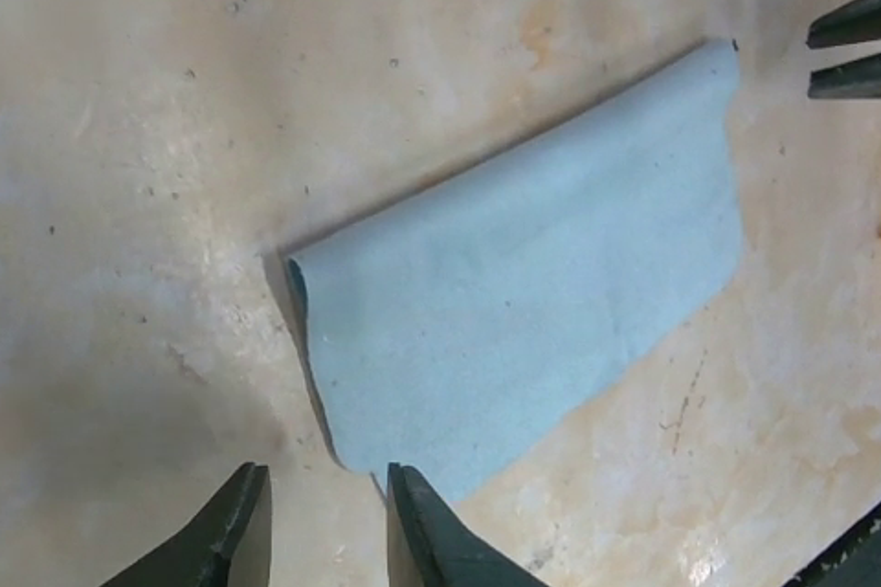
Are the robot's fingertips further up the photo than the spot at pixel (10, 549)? Yes.
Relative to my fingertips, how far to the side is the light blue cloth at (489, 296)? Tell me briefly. About 3.8 centimeters to the right.
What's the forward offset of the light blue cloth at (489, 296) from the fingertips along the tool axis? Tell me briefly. Approximately 5.3 centimeters.
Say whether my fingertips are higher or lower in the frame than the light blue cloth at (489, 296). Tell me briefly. In the frame, the fingertips appear lower than the light blue cloth at (489, 296).
